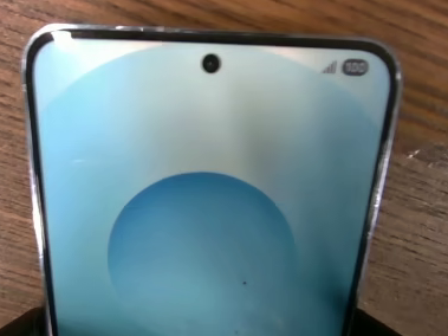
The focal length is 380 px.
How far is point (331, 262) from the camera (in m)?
0.083
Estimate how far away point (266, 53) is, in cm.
7.0
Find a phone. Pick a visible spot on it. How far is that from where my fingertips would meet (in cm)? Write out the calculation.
Where the fingertips would meet: at (196, 329), depth ≈ 9.5 cm
Phone: at (212, 133), depth ≈ 7.4 cm
Forward = object depth − fingertip depth = 7.4 − 9.5 = -2.1 cm
Right of the fingertips ≈ 0.3 cm
Down from the fingertips ≈ -4.5 cm
Distance = √(forward² + right² + down²) = √((-2.1)² + 0.3² + (-4.5)²) = 5.0 cm
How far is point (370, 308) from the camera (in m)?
0.097
